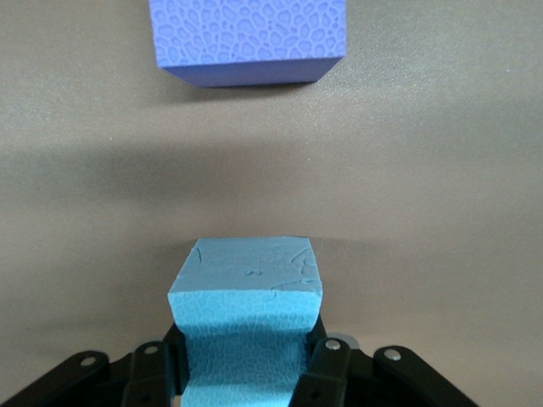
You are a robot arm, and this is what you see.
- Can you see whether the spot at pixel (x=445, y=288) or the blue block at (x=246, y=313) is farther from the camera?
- the spot at pixel (x=445, y=288)
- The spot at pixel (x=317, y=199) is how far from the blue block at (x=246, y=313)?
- 0.072 m
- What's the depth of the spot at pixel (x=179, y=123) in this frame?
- 0.162 m
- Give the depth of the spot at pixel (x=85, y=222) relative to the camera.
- 0.173 m
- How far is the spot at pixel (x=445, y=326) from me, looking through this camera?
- 0.189 m
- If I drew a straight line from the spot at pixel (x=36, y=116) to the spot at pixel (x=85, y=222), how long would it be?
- 0.057 m
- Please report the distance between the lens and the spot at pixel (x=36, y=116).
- 0.161 m
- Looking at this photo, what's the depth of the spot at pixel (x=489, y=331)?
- 0.190 m
